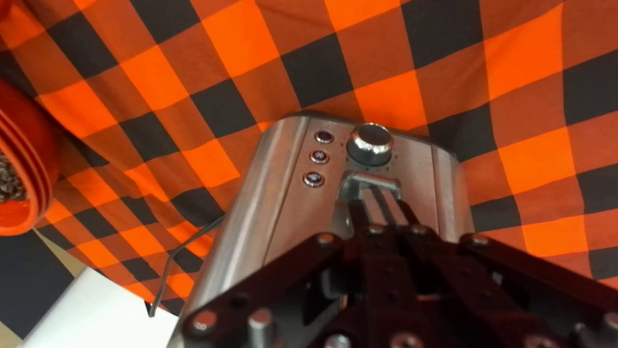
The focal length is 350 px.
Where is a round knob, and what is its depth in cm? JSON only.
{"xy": [371, 143], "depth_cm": 20.7}
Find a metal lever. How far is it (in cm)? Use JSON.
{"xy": [374, 180], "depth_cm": 18.5}
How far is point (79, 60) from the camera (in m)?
0.281
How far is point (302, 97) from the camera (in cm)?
26.1
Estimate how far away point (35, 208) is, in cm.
28.6
